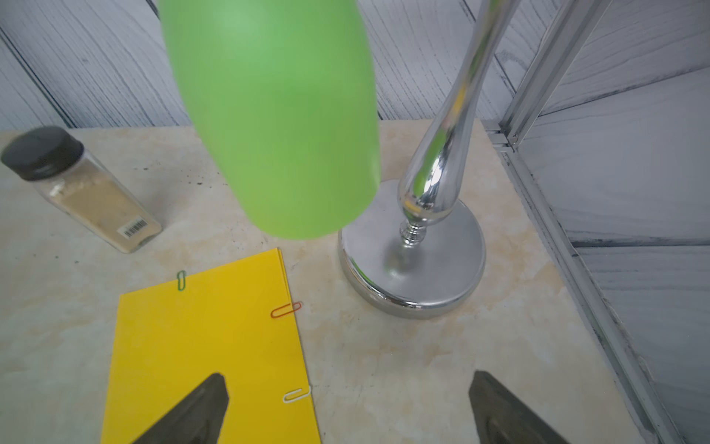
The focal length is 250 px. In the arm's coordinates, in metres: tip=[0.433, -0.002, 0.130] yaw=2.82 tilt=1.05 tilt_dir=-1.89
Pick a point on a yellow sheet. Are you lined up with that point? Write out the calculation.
Yellow sheet: pixel (200, 345)
Where the gripper would land if it went straight down: (350, 396)
Error right in the picture ≈ -0.123 m
Error up in the picture ≈ 0.032 m
Picture right, in the arm's axes = (cos(yaw), sin(yaw)) = (cos(2.82), sin(2.82)) = (-0.949, 0.316)
Picture up, in the arm's axes = (-sin(yaw), cos(yaw)) = (-0.316, -0.949)
Move = error right × picture right + error up × picture up = -0.123 × (-0.949, 0.316) + 0.032 × (-0.316, -0.949) = (0.107, -0.069) m
Goal = tip + move = (0.433, -0.002) + (0.107, -0.069) = (0.540, -0.071) m
Length of the move = √(0.107² + (-0.069)²) = 0.127 m
Lined up (within 0.02 m)? 0.127 ≥ 0.02, so no
